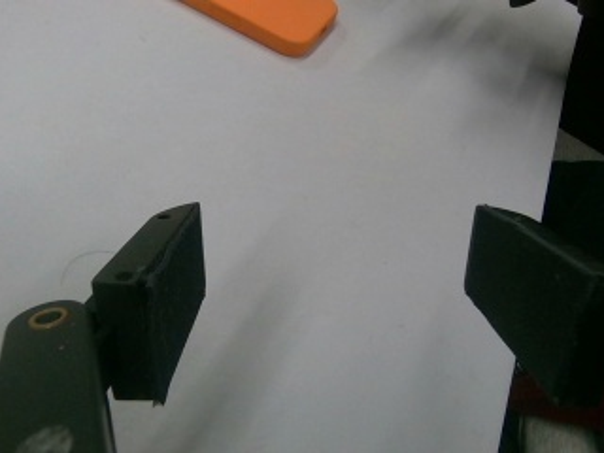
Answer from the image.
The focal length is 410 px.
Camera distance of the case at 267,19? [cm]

Around 25.8 centimeters.

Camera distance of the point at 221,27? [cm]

Around 25.9 centimeters.

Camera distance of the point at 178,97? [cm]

Around 21.4 centimeters.

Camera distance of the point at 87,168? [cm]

Around 17.5 centimeters.

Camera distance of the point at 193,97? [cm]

Around 21.7 centimeters.

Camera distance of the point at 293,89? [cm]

Around 24.3 centimeters.

